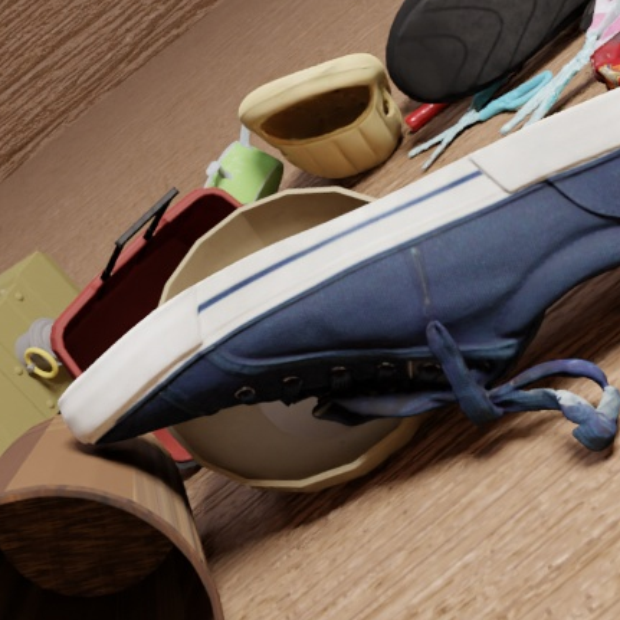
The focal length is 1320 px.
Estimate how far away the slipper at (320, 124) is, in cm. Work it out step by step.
Edges: (242, 125), (387, 72)
True span parallel to the image plane ≈ 12.0 cm
Apparent span = √((387 - 242)² + (125 - 72)²) = 154 px
Depth = focal length · true span / apparent span = 1320 · 12.0 / 154 = 102.9 cm
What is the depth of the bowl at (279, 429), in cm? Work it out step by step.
Edges: (291, 189), (291, 493)
True span parallel to the image plane ≈ 14.8 cm
Apparent span = 493 - 189 = 304 px
Depth = focal length · true span / apparent span = 1320 · 14.8 / 304 = 64.3 cm
